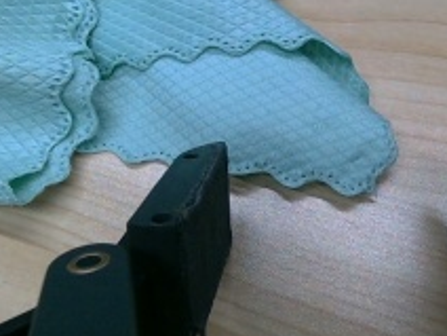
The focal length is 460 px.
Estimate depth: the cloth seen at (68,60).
125 mm.

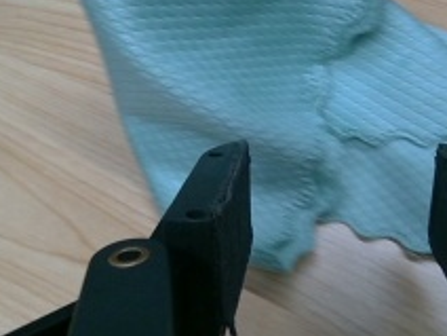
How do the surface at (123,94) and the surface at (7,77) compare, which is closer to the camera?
The surface at (123,94).

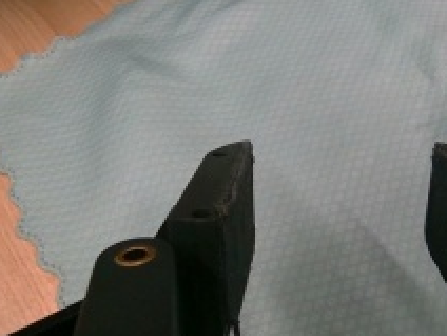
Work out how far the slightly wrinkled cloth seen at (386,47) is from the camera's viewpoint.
157 mm.

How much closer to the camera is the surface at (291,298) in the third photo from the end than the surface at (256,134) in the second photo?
24 mm.

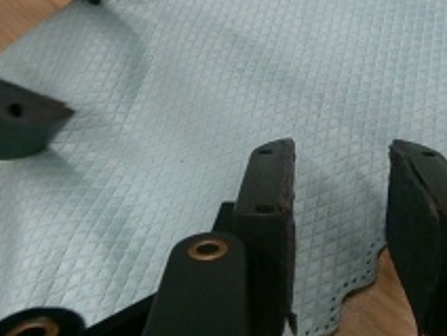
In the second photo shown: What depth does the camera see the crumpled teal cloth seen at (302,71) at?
133 mm.

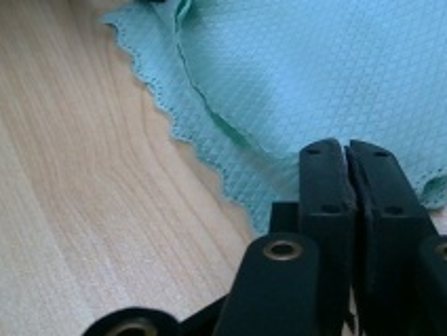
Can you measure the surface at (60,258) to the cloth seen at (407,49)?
118 mm.

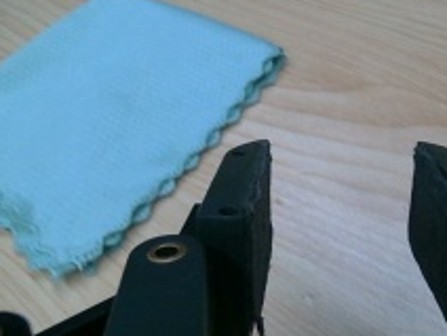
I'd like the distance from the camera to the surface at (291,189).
166 mm.

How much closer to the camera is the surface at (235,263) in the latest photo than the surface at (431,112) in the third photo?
61 mm.

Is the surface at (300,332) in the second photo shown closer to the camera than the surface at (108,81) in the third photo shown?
Yes.

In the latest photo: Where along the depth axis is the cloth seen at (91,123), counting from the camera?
212 mm.

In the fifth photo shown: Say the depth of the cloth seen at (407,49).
133 mm.

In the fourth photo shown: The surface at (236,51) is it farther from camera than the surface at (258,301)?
Yes.

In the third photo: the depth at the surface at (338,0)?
176 mm.

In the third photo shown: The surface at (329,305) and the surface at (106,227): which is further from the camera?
The surface at (106,227).

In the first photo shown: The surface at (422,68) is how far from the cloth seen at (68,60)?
96 mm.

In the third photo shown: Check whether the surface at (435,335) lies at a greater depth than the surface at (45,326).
Yes.

